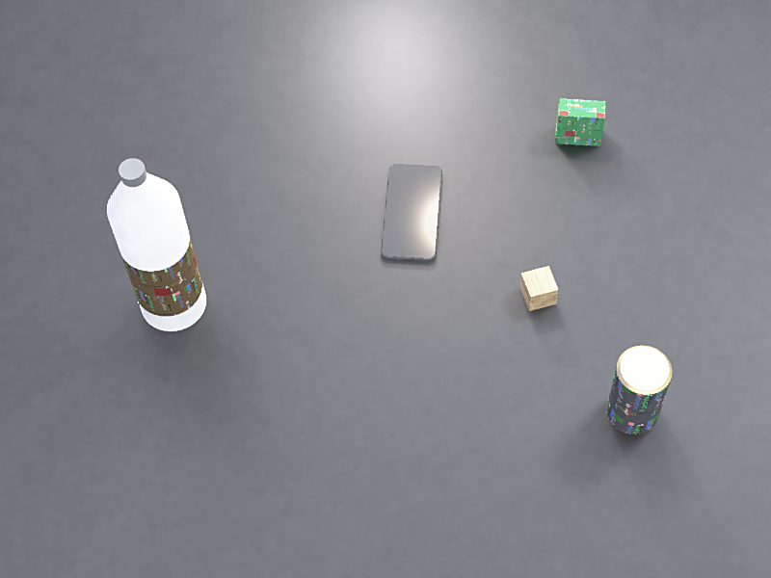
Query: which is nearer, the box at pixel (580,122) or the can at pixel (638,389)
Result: can
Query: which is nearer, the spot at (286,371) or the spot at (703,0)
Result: spot at (286,371)
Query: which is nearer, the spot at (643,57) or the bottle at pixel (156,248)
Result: bottle at pixel (156,248)
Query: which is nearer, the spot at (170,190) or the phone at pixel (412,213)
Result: spot at (170,190)
